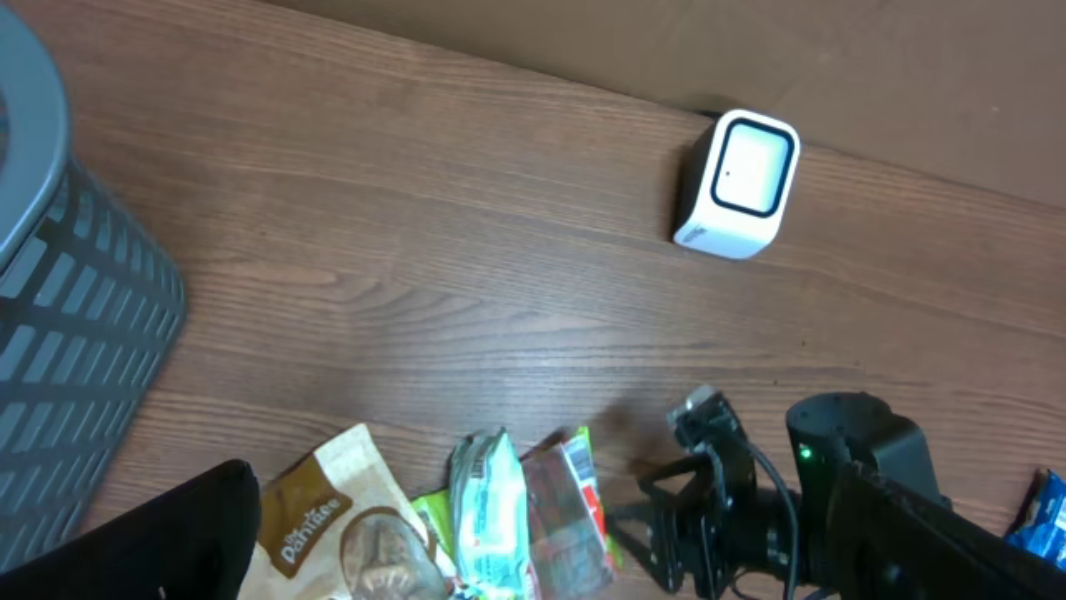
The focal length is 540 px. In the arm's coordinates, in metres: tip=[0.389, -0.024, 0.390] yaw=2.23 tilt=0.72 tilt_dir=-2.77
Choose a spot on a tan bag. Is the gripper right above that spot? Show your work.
Tan bag: at (345, 547)
Where the gripper would land: (426, 439)
Error right in the picture ≈ -0.058 m
Error up in the picture ≈ -0.079 m
Picture right, in the arm's axes = (cos(yaw), sin(yaw)) = (cos(2.23), sin(2.23)) = (-0.612, 0.790)
Picture up, in the arm's axes = (-sin(yaw), cos(yaw)) = (-0.790, -0.612)
Move = error right × picture right + error up × picture up = -0.058 × (-0.612, 0.790) + (-0.079) × (-0.790, -0.612) = (0.098, 0.003) m
Goal = tip + move = (0.389, -0.024) + (0.098, 0.003) = (0.487, -0.021) m
Distance to move = √(0.098² + 0.003²) = 0.098 m
Lined up (within 0.02 m)? 0.098 ≥ 0.02, so no
